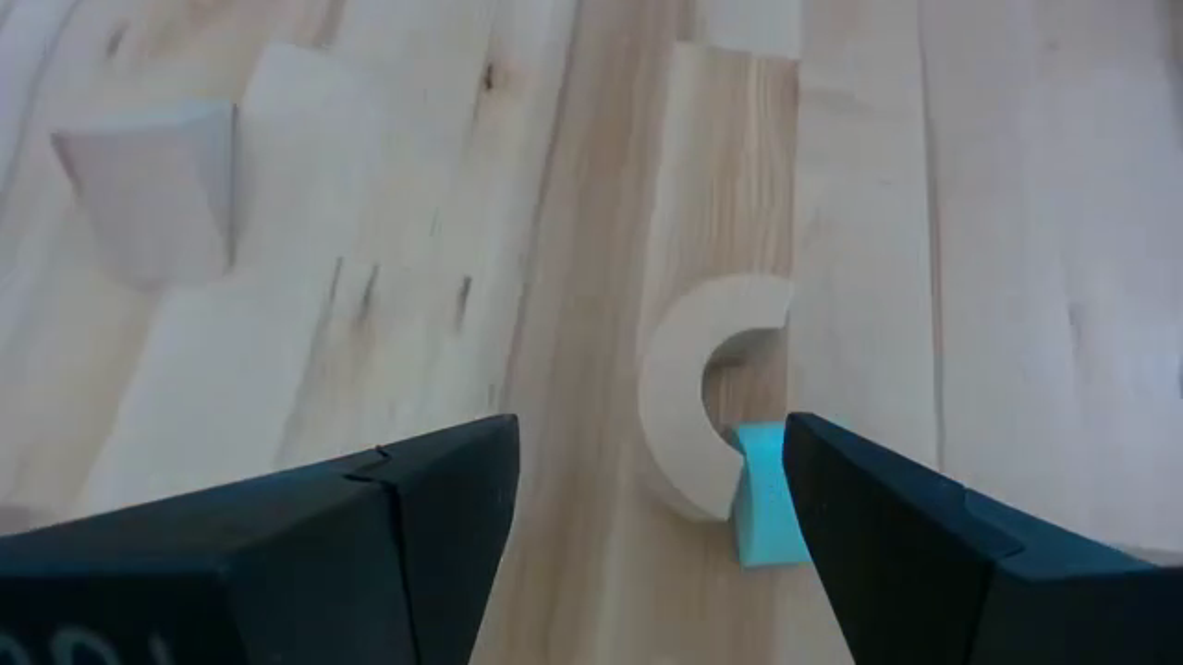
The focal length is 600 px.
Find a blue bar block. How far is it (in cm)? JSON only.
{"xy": [769, 542], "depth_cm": 14.2}
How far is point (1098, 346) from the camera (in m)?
0.178
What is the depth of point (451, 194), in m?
0.180
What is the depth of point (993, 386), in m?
0.172
